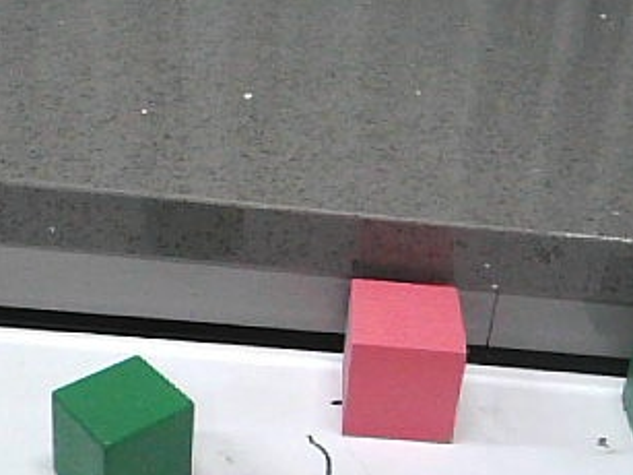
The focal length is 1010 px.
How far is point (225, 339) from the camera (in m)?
0.603
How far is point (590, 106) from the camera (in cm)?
73.8
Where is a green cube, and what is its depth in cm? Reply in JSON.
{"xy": [122, 424], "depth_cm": 45.7}
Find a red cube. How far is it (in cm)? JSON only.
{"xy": [407, 327], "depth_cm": 52.5}
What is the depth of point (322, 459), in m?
0.520
